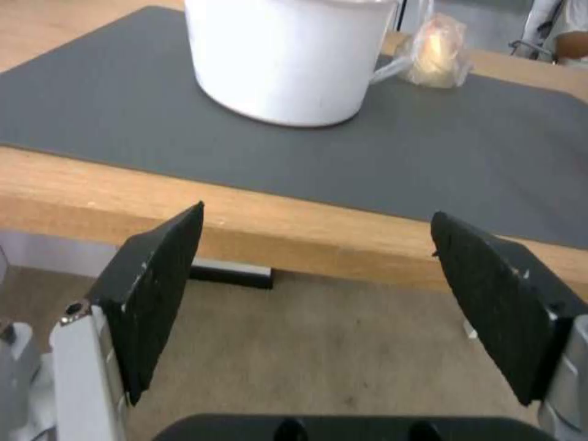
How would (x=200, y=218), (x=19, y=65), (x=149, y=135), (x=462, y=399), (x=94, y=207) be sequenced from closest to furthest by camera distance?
(x=200, y=218)
(x=94, y=207)
(x=149, y=135)
(x=19, y=65)
(x=462, y=399)

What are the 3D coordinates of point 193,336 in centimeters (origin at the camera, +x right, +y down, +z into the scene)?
(-33.0, 28.3, 99.2)

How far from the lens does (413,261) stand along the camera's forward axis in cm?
20.4

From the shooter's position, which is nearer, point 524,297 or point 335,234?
point 524,297

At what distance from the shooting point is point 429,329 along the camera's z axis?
3.763 feet

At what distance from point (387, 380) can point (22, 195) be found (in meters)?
1.02

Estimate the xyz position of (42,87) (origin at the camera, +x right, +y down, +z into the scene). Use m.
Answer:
(-0.223, -0.091, 0.263)

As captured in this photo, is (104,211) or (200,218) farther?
(104,211)

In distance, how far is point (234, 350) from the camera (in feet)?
3.23

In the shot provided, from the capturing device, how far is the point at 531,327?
8.0cm

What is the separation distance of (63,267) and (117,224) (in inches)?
45.23

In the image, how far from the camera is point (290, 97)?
0.27 metres

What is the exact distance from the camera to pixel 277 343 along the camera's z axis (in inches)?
40.05

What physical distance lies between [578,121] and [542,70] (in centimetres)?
32.3

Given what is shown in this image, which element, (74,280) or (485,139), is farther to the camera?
(74,280)

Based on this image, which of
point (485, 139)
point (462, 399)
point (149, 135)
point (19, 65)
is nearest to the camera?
point (149, 135)

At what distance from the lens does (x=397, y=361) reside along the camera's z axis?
103.5cm

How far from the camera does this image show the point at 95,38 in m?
0.36

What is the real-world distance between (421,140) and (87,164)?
0.30m

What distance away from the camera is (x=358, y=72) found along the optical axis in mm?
280

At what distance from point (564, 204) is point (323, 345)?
2.767 ft

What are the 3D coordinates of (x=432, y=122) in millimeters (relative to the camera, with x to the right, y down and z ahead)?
(169, -91, 355)

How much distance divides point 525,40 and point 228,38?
2.38 metres
